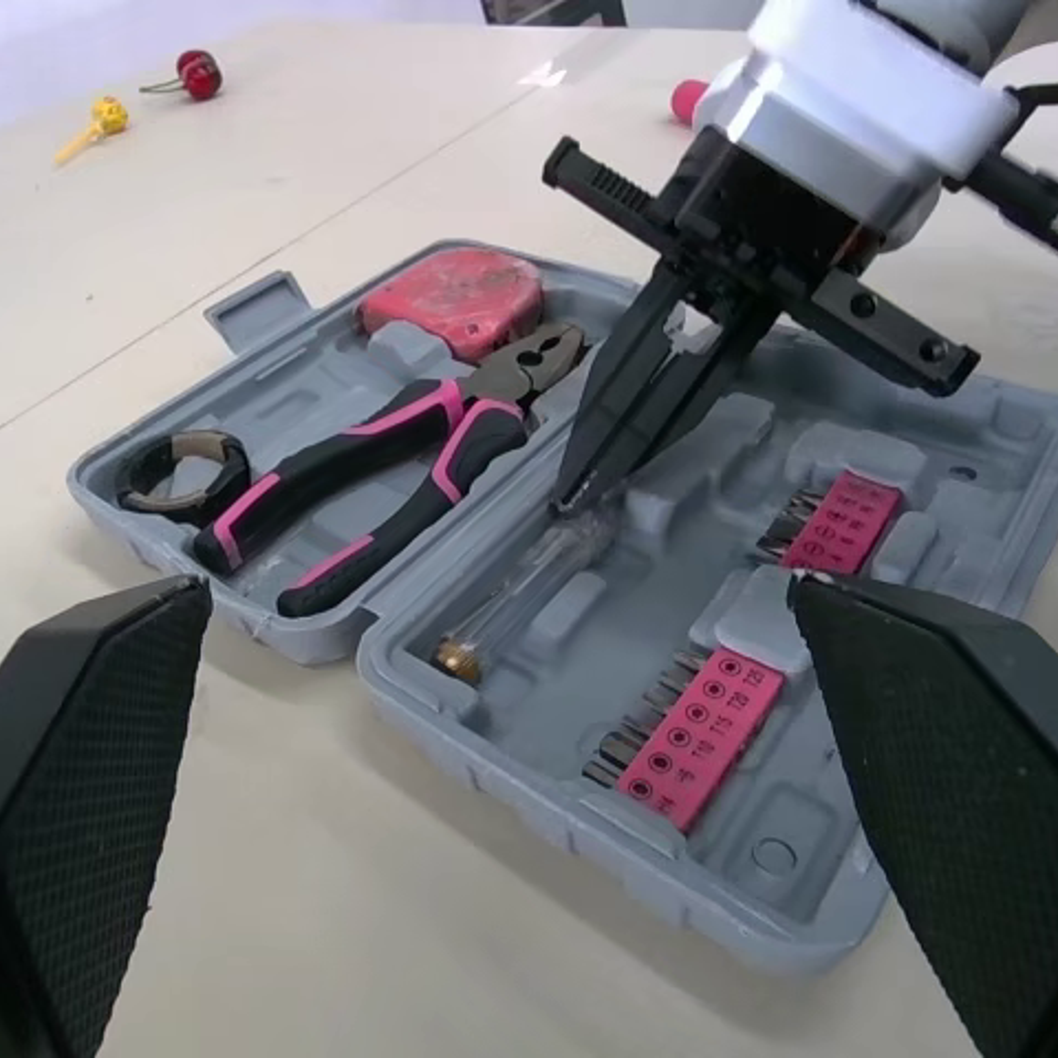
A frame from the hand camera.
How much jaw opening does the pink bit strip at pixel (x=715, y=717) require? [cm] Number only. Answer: 1.7
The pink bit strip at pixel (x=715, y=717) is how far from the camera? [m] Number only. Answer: 0.185
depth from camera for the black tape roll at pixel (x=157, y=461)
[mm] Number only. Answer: 287
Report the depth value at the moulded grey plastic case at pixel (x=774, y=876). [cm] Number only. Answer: 16.7
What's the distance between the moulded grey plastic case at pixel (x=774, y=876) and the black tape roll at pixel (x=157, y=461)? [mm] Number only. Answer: 216
